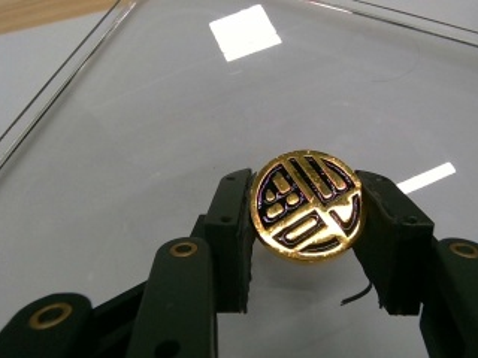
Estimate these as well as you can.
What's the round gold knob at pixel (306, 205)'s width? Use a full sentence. The round gold knob at pixel (306, 205) has a width of 3.0cm.
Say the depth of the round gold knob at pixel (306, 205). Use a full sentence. Looking through the camera, the round gold knob at pixel (306, 205) is about 8.6cm away.
